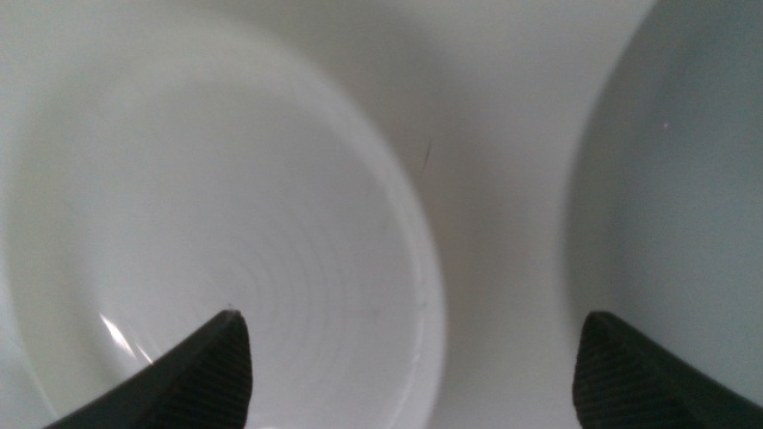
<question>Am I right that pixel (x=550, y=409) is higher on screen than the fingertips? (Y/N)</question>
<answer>N</answer>
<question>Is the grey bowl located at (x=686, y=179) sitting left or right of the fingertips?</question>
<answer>right</answer>
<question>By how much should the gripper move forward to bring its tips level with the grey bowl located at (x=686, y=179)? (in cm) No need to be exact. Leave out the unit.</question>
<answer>5</answer>
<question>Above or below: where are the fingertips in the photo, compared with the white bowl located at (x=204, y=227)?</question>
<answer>below</answer>
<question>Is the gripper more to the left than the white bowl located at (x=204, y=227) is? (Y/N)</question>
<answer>N</answer>
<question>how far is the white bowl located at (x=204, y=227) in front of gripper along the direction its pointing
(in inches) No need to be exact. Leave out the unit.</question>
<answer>3</answer>
